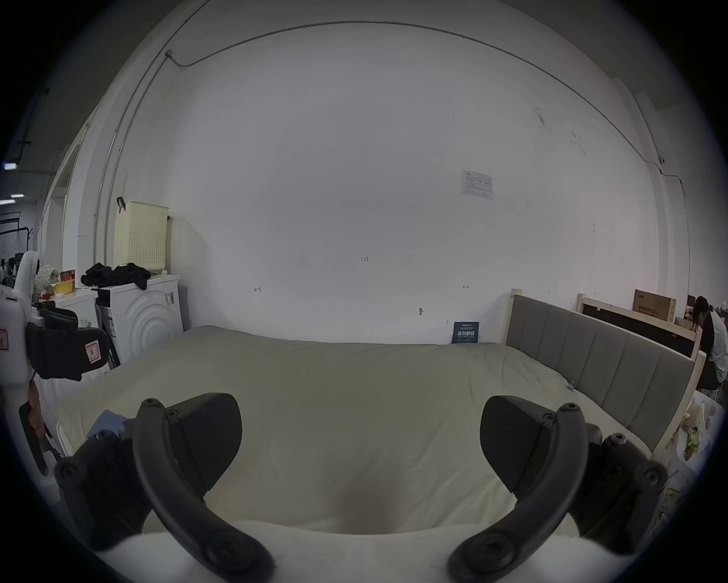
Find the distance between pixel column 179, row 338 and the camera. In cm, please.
91.3cm

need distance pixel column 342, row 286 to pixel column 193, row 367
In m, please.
0.864m

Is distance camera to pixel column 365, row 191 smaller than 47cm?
no

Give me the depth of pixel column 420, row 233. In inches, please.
45.6in

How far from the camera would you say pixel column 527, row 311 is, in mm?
961mm

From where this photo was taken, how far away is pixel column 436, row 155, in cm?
108.4cm

